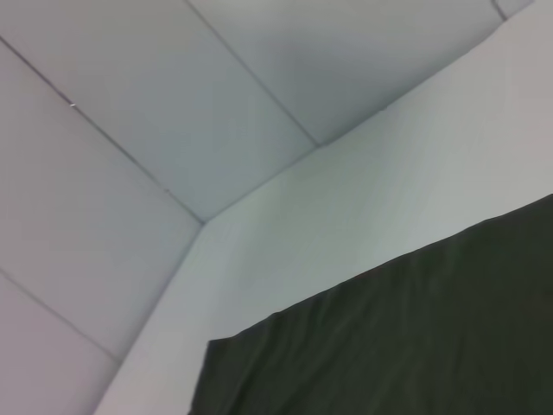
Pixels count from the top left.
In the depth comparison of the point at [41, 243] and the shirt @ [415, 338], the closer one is the shirt @ [415, 338].
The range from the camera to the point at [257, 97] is 103.6 centimetres.
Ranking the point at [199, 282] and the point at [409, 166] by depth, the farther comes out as the point at [199, 282].
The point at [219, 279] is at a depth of 96.0 centimetres.
